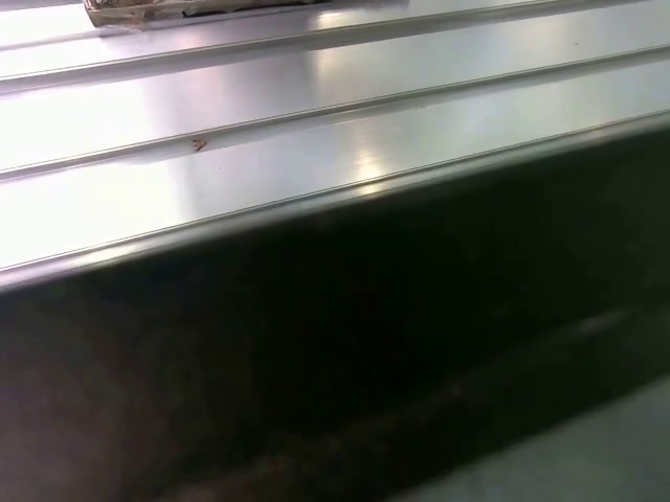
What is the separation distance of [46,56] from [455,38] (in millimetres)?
192

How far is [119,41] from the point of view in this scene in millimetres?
185

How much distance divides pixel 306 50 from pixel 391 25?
0.163 feet

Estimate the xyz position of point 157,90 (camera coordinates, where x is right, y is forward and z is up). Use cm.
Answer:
(-7.6, 18.0, 7.2)

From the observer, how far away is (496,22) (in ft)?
0.721

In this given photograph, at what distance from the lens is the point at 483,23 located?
21.9 centimetres

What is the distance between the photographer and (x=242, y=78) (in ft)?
0.617

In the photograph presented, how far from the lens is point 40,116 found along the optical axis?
0.167 metres

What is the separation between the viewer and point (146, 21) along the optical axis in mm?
188

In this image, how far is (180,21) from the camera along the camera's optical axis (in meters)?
0.192

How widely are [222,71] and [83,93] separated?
59 mm

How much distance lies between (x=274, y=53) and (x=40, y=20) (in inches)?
4.00

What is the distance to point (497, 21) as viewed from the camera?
0.220 m

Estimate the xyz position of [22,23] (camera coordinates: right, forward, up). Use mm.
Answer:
(-134, 178, 100)

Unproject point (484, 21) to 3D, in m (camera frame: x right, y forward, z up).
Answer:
(0.081, 0.220, 0.125)

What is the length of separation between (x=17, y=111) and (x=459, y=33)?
20.7 centimetres

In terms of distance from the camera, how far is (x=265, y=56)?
0.638 ft
